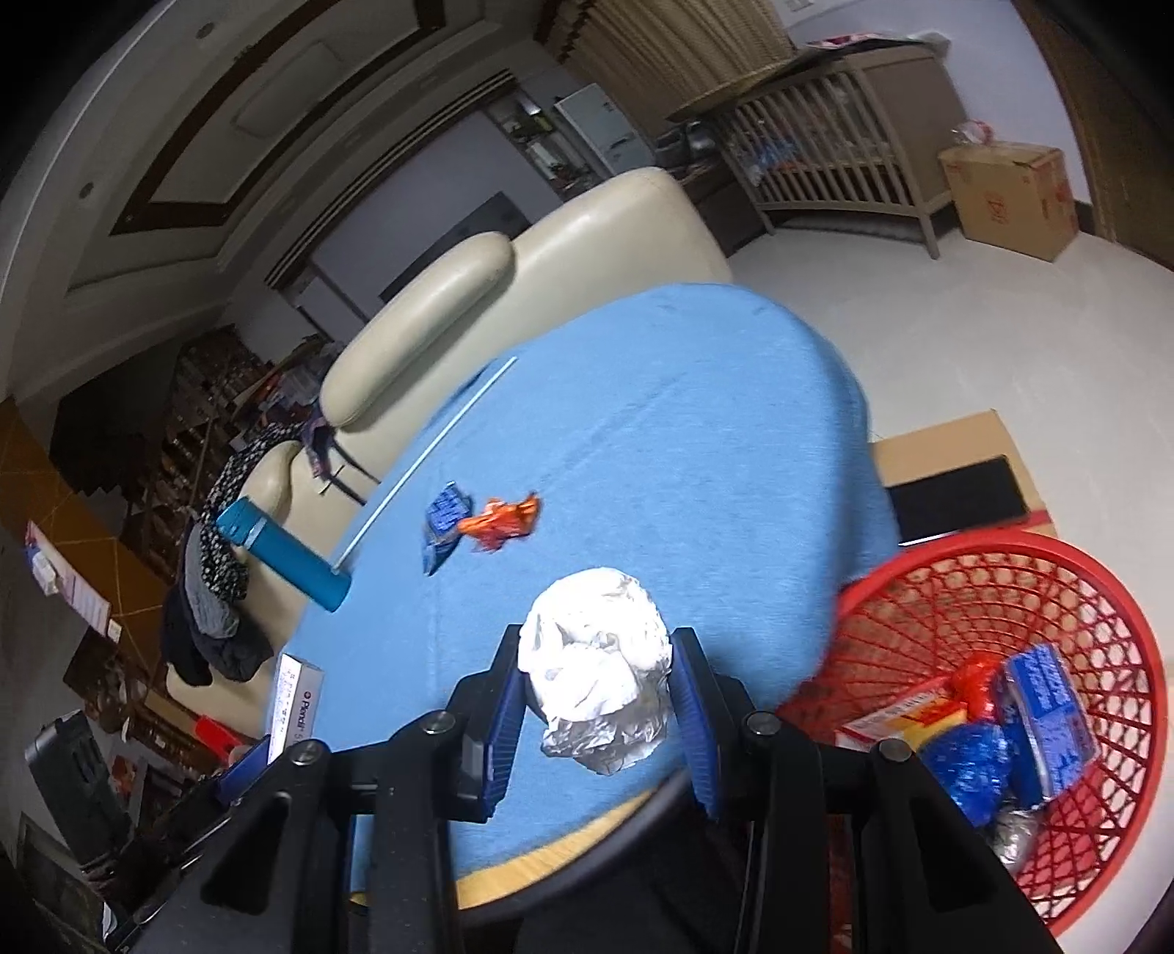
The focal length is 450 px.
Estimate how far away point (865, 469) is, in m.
0.25
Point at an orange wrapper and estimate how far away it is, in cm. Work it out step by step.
Pixel: (503, 521)
Opposite edges: (468, 536), (539, 502)
Apparent size = √((539 - 468)² + (536 - 502)²) = 79 px
Physical size ≈ 7.1 cm
Distance from the camera = focal length × physical size / apparent size = 450 × 7.1 / 79 = 40.4 cm
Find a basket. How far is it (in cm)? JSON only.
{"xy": [919, 641], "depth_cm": 23.5}
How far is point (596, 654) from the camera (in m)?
0.10
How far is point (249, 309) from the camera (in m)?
3.51
